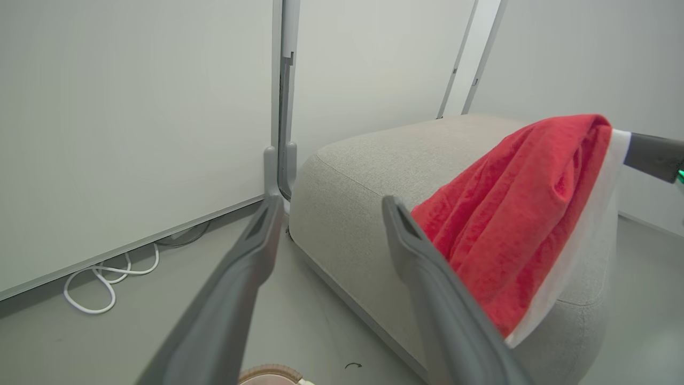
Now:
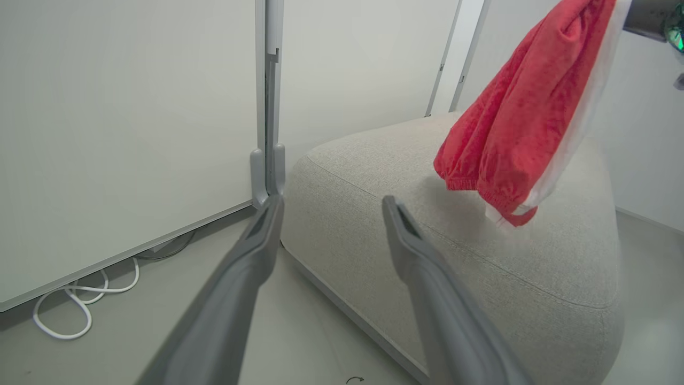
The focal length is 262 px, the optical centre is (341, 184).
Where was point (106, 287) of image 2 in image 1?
[128, 269]
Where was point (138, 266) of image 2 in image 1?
[158, 251]
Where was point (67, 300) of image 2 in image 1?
[94, 279]
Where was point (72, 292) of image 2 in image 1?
[99, 272]
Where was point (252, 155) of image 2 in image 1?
[265, 152]
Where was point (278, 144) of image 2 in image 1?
[290, 142]
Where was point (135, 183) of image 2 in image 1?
[158, 175]
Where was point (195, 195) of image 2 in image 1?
[212, 188]
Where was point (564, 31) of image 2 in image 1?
moved
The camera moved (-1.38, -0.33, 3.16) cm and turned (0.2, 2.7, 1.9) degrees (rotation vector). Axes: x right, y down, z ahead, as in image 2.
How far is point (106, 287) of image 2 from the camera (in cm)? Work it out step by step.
In image 1: (128, 269)
Lens distortion: too large to triangulate
Estimated depth ≈ 55.8 cm
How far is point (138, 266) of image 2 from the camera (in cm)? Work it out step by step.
In image 1: (158, 251)
Lens distortion: small
With the camera's turn undone = (158, 251) rotated by (-0.2, -2.7, -1.9) degrees = (141, 261)
Parallax in y = 261 - 266 = -5 px, too small to triangulate
Estimated depth ≈ 61.9 cm
